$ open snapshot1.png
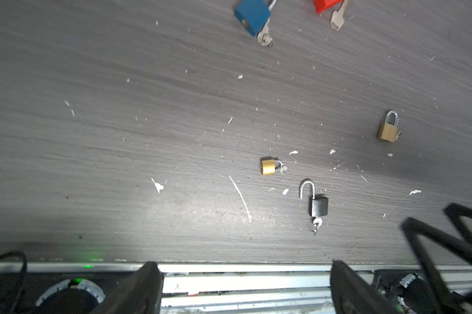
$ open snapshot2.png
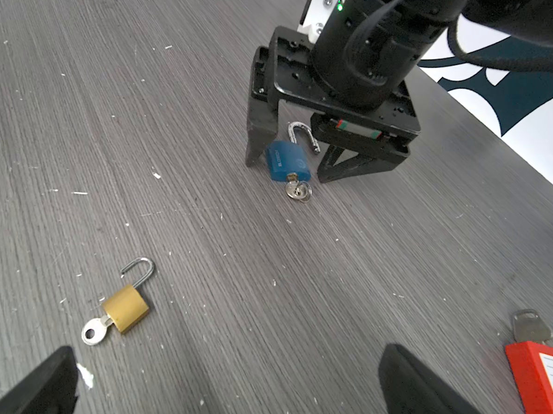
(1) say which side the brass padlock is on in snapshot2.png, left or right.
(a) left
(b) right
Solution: (a)
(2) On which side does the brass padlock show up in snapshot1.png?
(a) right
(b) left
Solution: (a)
